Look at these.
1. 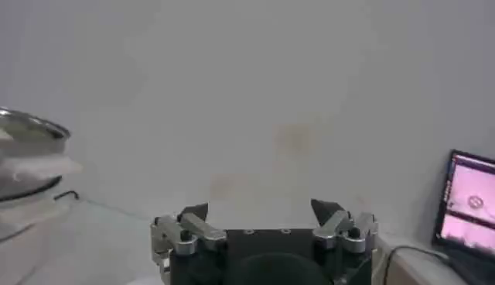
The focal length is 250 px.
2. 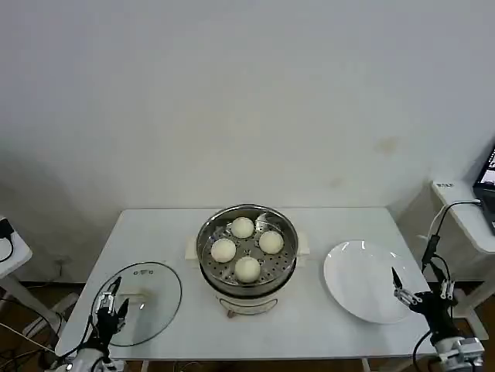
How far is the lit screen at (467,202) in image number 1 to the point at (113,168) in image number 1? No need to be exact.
The vector from the lit screen at (467,202) in image number 1 to the point at (113,168) in image number 1 has a length of 34 inches.

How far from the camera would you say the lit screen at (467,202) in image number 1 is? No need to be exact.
The lit screen at (467,202) in image number 1 has a depth from the camera of 23 inches.

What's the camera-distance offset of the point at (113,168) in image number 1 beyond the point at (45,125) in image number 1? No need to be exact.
How much farther the point at (113,168) in image number 1 is than the point at (45,125) in image number 1 from the camera: 9 inches.

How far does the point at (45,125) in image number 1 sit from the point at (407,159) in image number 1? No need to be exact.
Taking depth into account, the point at (407,159) in image number 1 and the point at (45,125) in image number 1 are 31 inches apart.

